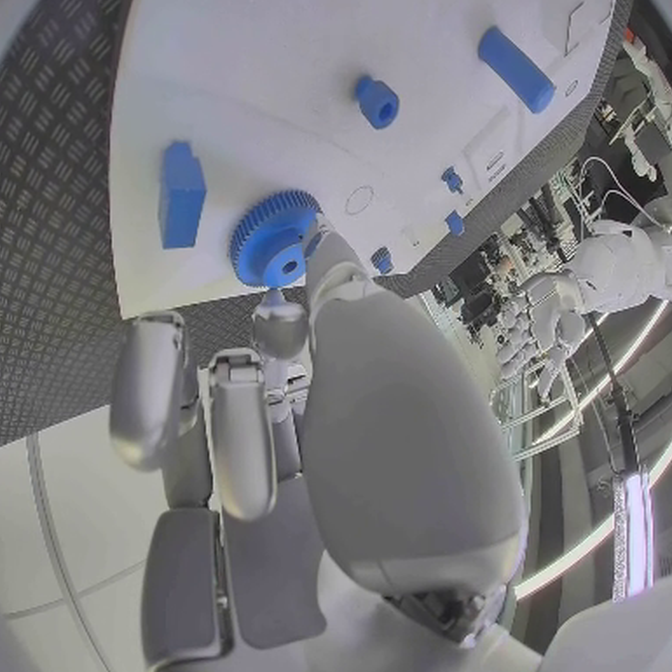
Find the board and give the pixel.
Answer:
[280, 37]

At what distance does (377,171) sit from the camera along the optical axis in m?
0.14

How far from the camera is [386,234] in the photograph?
228 mm

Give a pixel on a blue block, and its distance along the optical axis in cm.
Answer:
(182, 194), 5.8 cm

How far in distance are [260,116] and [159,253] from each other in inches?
2.91

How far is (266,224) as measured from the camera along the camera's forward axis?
11.1cm

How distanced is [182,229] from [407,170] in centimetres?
15.4

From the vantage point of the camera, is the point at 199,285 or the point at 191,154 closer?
the point at 191,154

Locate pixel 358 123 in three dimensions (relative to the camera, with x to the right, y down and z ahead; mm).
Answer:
(11, -85, 99)

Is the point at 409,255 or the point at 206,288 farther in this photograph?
the point at 409,255

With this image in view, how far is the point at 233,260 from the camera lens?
0.12 meters

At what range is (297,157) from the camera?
101mm

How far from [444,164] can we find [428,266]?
0.30 meters

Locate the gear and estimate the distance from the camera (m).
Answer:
(274, 236), 0.119 m

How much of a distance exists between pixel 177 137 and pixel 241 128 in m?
0.03

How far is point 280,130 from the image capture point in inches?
3.29

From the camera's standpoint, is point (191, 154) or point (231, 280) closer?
point (191, 154)

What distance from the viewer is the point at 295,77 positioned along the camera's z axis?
0.07 meters

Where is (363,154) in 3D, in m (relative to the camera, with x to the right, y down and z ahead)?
(0.016, -0.084, 0.121)

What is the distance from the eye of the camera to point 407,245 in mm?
286
